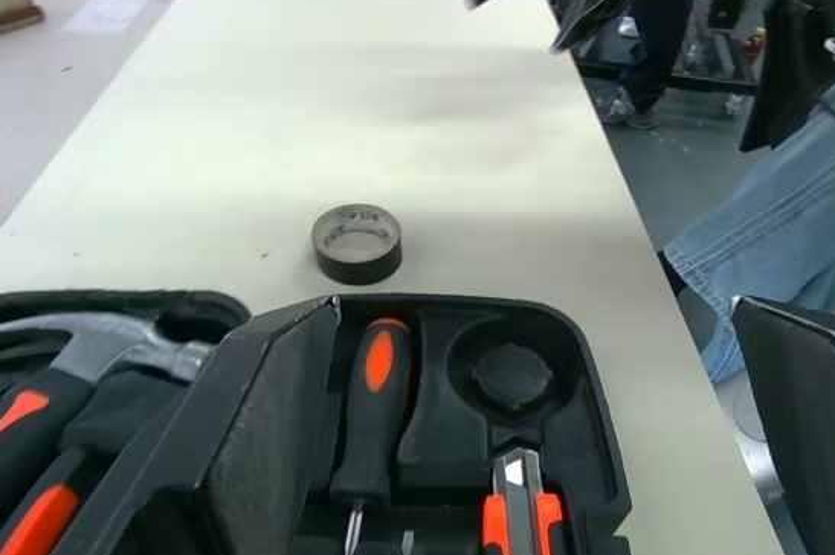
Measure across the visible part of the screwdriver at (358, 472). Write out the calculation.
Physical size ≈ 1.9 cm
Edge pixels: (337, 469), (388, 477)
Apparent size = sqrt((388 - 337)^2 + (477 - 469)^2) = 52 px
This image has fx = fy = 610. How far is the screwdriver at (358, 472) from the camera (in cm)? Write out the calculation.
Distance from the camera = focal length * physical size / apparent size = 610 * 1.9 / 52 = 22.3 cm
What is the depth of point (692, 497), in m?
0.25
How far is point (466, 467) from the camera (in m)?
0.23
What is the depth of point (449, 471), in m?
0.23
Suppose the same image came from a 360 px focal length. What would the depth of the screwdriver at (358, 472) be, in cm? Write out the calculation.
Distance from the camera = focal length * physical size / apparent size = 360 * 1.9 / 52 = 13.2 cm
